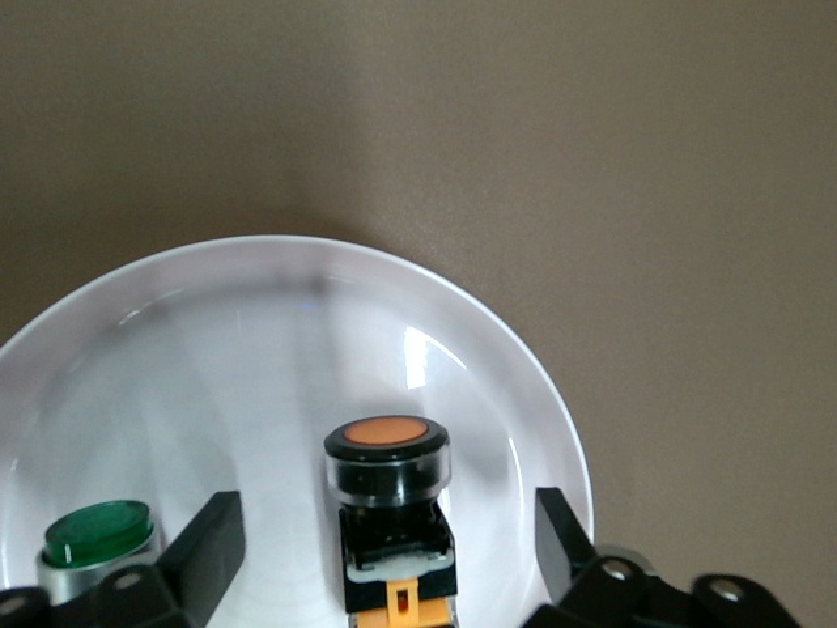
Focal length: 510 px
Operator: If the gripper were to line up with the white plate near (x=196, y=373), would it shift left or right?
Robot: Left!
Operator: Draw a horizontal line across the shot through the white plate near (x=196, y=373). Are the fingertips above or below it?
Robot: Below
